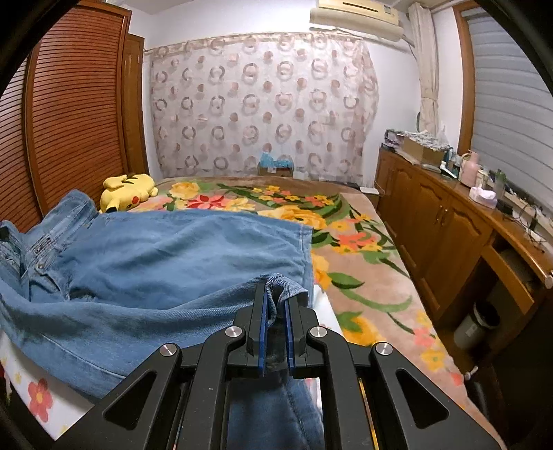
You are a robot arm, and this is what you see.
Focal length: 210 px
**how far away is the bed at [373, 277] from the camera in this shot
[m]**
0.61

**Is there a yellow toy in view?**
Yes, there is a yellow toy in view.

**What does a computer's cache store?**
Recently or frequently used data

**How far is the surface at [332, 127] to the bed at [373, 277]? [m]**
1.49

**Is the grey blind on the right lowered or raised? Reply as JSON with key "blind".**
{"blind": "lowered"}

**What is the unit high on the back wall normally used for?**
It is an air conditioner, used to cool the room.

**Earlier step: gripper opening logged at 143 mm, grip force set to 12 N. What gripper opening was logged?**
The logged gripper opening was 143 mm.

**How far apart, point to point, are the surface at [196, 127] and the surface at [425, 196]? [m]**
1.87

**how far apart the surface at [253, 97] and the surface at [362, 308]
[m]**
1.76

